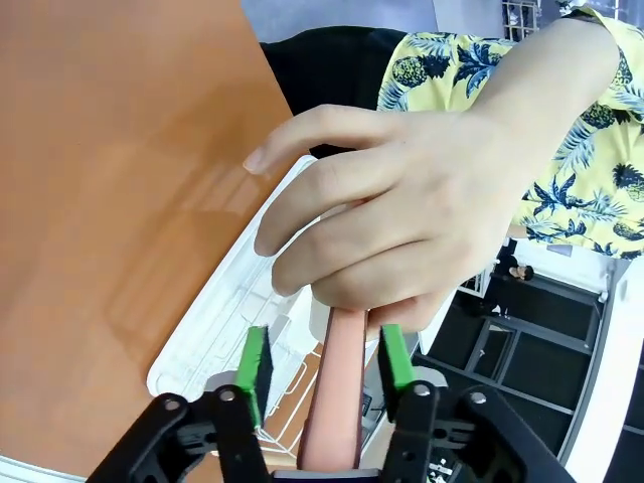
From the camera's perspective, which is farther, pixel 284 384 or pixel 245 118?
pixel 284 384

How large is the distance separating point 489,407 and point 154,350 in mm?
424

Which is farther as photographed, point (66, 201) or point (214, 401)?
point (66, 201)

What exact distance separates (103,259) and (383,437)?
1.88 meters

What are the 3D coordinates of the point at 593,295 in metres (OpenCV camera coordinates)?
(4.304, 0.765, 4.625)

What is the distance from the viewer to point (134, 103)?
31.4 cm

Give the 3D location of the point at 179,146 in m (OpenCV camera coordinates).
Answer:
(-0.158, -0.112, 0.376)

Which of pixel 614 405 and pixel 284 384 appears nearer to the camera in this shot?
pixel 284 384

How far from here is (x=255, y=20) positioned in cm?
129.5

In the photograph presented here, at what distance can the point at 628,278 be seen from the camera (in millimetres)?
4163

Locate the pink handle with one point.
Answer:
(342, 382)

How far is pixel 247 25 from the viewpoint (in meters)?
0.39

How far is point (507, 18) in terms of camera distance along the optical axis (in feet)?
14.92

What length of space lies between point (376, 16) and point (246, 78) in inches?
81.72

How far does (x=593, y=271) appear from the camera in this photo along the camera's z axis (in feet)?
15.32

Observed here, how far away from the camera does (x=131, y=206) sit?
13.67 inches

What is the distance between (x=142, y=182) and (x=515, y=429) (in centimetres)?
38.2

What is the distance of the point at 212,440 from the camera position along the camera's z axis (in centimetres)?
9.4
